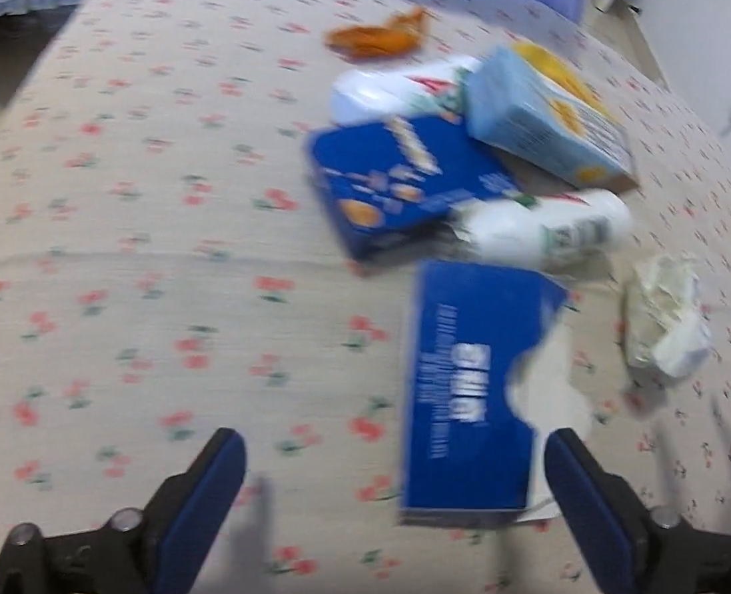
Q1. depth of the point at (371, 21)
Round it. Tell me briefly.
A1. Along the camera's viewing axis, the point at (371, 21) is 0.27 metres out.

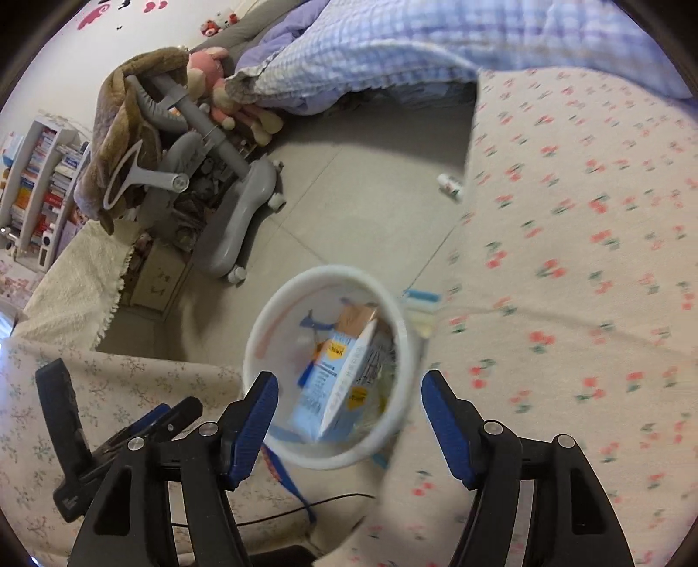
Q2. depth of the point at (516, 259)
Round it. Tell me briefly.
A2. Along the camera's viewing axis, the point at (516, 259) is 0.15 metres out.

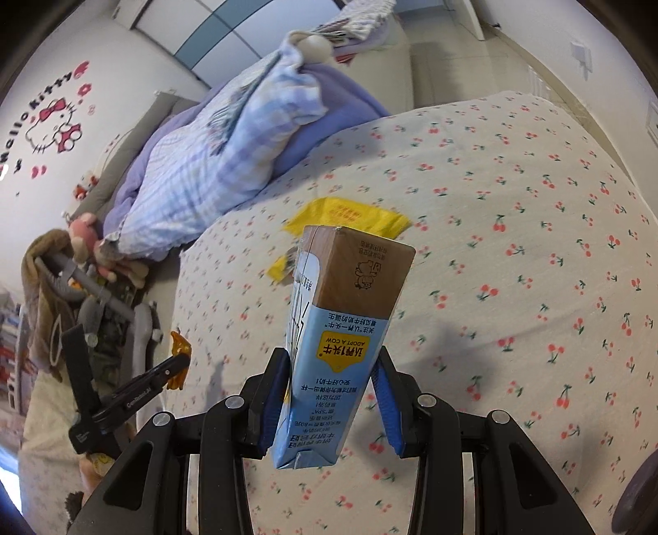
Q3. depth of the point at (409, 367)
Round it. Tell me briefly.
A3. Along the camera's viewing axis, the point at (409, 367) is 0.19 metres out.

